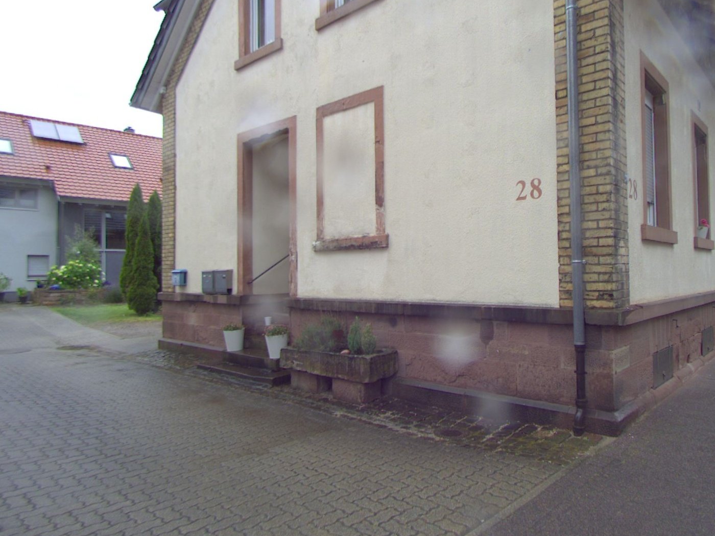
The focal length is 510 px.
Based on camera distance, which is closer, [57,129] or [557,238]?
[557,238]

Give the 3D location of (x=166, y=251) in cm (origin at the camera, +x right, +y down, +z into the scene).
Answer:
(-393, -34, 1084)

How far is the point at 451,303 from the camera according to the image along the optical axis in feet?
18.9

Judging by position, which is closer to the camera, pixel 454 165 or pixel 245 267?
pixel 454 165

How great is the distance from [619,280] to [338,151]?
4.15m

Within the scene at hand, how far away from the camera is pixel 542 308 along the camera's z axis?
4.94 meters

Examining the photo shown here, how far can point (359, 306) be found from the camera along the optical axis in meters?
6.79

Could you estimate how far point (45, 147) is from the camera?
2814cm

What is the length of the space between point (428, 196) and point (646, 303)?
2637mm

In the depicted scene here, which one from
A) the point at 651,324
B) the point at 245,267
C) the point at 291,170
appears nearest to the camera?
the point at 651,324

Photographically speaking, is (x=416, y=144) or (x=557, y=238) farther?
(x=416, y=144)

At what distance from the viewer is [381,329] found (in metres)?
6.59

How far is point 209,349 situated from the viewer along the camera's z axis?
9604 mm

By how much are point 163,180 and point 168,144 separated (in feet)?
2.42

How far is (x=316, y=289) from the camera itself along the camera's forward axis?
7.54 m

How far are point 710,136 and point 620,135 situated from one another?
5.12 meters

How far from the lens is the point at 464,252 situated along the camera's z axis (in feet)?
18.7

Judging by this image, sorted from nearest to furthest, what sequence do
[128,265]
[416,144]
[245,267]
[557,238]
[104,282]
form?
[557,238] < [416,144] < [245,267] < [128,265] < [104,282]

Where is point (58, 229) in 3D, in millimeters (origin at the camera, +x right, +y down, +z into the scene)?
(-14881, -1859, 26556)

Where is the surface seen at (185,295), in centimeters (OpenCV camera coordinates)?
(-332, 50, 1013)

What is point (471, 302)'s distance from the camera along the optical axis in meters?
5.58

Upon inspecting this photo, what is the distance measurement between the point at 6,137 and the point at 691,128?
3104cm

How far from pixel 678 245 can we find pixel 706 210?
2548mm
